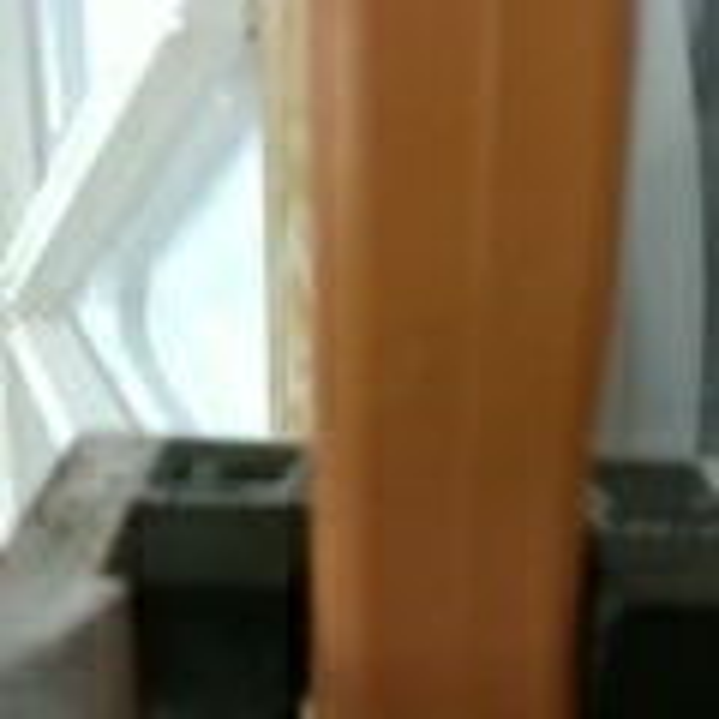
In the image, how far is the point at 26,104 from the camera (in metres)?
0.18

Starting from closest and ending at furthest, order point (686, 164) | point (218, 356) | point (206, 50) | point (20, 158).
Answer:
1. point (686, 164)
2. point (206, 50)
3. point (218, 356)
4. point (20, 158)

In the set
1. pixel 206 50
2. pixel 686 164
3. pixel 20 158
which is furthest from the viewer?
pixel 20 158

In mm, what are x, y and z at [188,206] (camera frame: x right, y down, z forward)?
(-32, -29, 145)

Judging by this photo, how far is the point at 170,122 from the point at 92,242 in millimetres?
34

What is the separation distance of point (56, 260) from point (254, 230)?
0.154 feet

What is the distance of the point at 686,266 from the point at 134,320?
11.3 centimetres

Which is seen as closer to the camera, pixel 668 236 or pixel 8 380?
pixel 668 236

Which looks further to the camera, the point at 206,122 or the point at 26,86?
the point at 26,86

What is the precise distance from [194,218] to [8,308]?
2.02 inches

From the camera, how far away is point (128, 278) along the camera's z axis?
0.17 m

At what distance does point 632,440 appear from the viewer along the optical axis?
0.293 feet

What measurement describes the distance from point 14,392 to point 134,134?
74mm

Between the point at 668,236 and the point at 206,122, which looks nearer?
the point at 668,236

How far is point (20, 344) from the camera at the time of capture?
0.17 meters

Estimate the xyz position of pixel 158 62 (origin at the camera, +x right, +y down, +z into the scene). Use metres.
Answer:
(-0.031, -0.044, 0.125)

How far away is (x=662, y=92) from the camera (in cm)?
8.5

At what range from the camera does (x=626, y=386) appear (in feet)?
0.29

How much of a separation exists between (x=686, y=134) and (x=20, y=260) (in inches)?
4.90

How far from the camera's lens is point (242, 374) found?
0.14 meters

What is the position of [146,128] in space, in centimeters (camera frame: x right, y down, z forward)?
(-3.6, -3.9, 13.7)

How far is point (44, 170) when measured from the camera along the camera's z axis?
177 mm

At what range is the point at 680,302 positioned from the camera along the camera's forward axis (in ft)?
0.29
